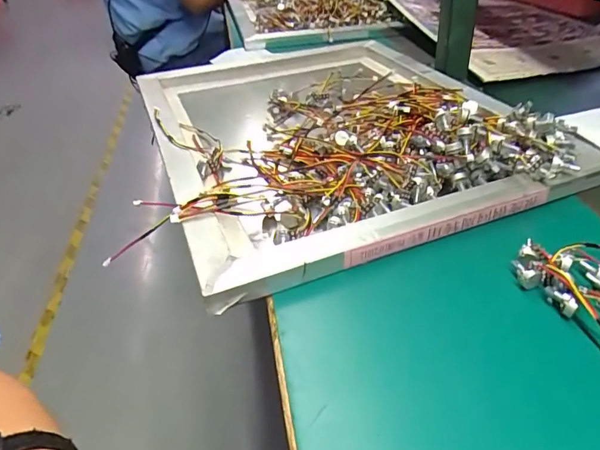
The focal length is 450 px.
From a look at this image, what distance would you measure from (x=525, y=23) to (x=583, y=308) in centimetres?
94.2

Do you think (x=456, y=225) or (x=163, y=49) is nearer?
(x=456, y=225)

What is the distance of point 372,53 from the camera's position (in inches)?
31.41

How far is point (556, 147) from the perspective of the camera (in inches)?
16.82

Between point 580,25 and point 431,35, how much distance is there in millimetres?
311

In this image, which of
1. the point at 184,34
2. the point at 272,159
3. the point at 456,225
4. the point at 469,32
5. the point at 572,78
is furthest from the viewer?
the point at 184,34

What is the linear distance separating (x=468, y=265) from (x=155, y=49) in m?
1.414

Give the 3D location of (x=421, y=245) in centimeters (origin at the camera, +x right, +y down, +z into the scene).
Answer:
(10.2, 1.7, 37.2)

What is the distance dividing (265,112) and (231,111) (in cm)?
7.7

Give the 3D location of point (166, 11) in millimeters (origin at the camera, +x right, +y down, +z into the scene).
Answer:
(-401, -644, 1382)

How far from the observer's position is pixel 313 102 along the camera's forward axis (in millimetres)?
635

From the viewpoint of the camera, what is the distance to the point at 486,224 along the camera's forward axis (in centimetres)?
39.0

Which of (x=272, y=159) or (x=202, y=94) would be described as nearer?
(x=272, y=159)

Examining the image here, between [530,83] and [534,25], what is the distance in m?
0.392

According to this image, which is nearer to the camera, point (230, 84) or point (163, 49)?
point (230, 84)

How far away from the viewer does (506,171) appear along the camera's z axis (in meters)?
0.421

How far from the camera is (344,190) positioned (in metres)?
0.411

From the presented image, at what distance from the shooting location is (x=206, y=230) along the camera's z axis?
0.384 metres

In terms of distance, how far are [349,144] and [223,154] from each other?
0.145m

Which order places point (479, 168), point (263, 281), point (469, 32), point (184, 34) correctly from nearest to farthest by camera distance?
point (263, 281) → point (479, 168) → point (469, 32) → point (184, 34)

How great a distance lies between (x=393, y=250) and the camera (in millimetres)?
363

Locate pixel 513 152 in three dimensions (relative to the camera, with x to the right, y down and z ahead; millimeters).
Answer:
(203, -69, 416)

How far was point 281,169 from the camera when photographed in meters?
0.485
